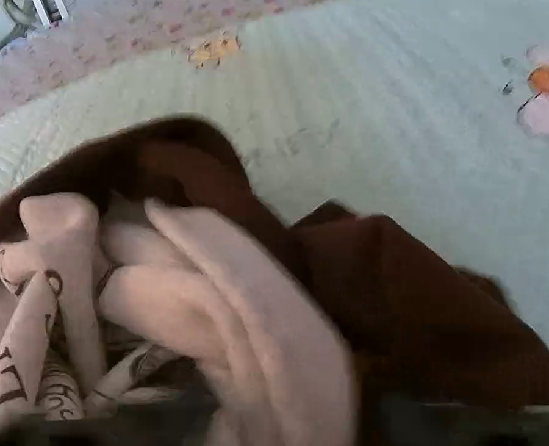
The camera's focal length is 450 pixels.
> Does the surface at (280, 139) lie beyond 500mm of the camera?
No.
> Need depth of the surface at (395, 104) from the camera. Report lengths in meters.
Somewhere near 0.355m.
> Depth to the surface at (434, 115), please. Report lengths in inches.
13.0in or so.
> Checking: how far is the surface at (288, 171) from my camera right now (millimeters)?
I'd estimate 320mm.
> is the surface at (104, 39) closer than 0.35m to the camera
No.
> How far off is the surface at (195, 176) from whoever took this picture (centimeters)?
The surface at (195, 176) sits about 17.4cm away.
